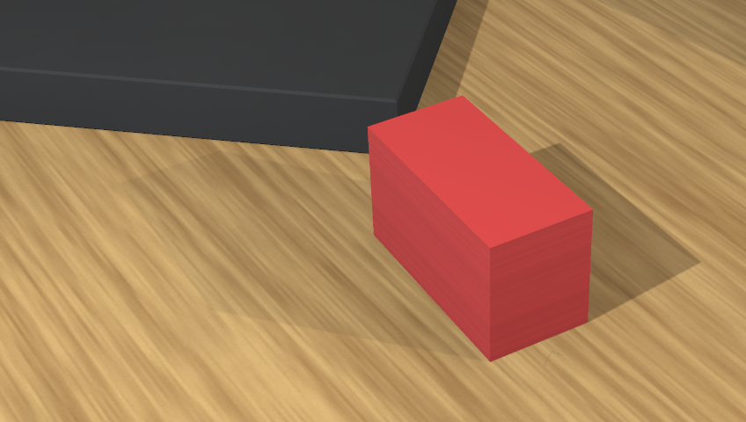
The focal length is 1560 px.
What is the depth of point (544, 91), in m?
0.502
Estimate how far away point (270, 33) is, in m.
0.499
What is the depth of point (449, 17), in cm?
54.0
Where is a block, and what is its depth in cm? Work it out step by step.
Pixel: (480, 226)
Edges: (389, 119), (578, 325)
Span in pixels = √((578 - 389)² + (325 - 119)²) = 280 px
Real span ≈ 7.5 cm
Depth = focal length × real span / span in pixels = 1560 × 7.5 / 280 = 41.8 cm
